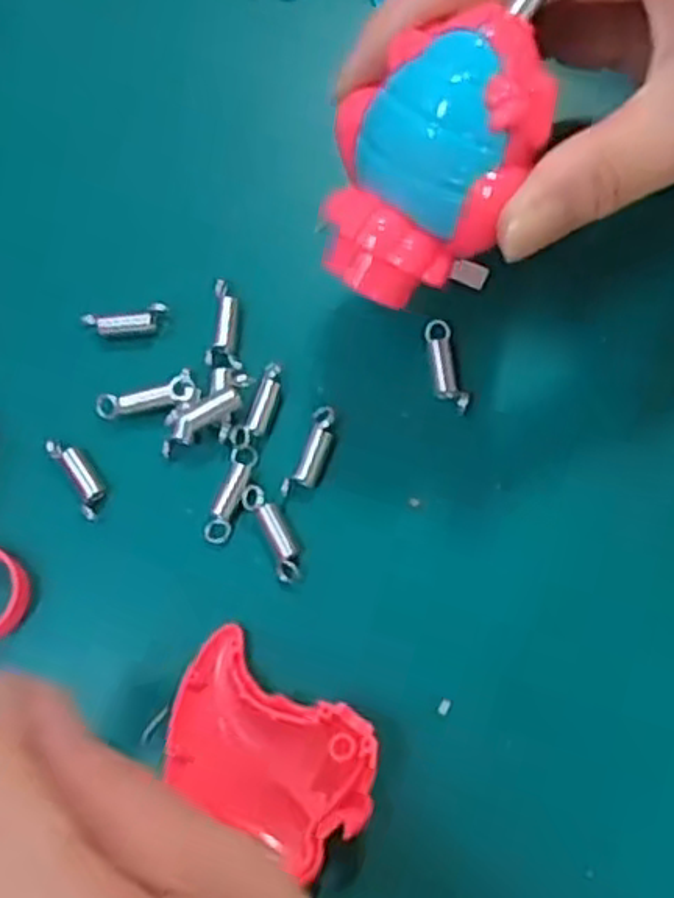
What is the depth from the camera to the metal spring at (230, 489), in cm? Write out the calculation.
Edges: (249, 446), (213, 545)
True span across the line of sight ≈ 2.9 cm
Span in the image = sqrt((249 - 213)^2 + (545 - 446)^2) = 105 px
Focal length ≈ 950 px
Distance from the camera = focal length * true span / span in the image = 950 * 2.9 / 105 = 26.2 cm
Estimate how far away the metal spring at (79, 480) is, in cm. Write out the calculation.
Edges: (49, 439), (95, 518)
True span across the line of sight ≈ 2.6 cm
Span in the image = sqrt((95 - 49)^2 + (518 - 439)^2) = 91 px
Distance from the camera = focal length * true span / span in the image = 950 * 2.6 / 91 = 27.1 cm
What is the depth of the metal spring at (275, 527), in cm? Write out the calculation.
Edges: (250, 483), (296, 579)
True span across the line of sight ≈ 2.9 cm
Span in the image = sqrt((296 - 250)^2 + (579 - 483)^2) = 106 px
Distance from the camera = focal length * true span / span in the image = 950 * 2.9 / 106 = 26.0 cm
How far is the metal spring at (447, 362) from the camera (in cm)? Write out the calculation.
Edges: (434, 319), (460, 413)
True span across the line of sight ≈ 2.8 cm
Span in the image = sqrt((460 - 434)^2 + (413 - 319)^2) = 98 px
Distance from the camera = focal length * true span / span in the image = 950 * 2.8 / 98 = 27.1 cm
